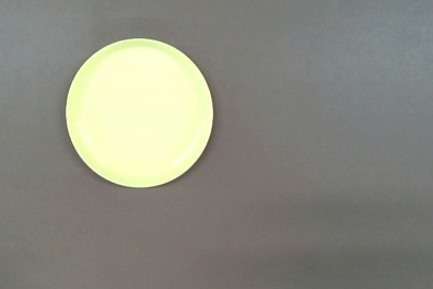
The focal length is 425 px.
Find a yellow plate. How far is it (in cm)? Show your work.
Location: (138, 112)
Edge pixels: (140, 39), (140, 188)
Size in pixels = 188 - 39 = 149 px
Actual size ~ 18.5 cm
Distance = focal length * actual size / size in pixels = 425 * 18.5 / 149 = 52.8 cm
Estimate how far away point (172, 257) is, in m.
0.578
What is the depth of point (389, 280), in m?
0.577
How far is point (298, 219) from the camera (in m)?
0.565
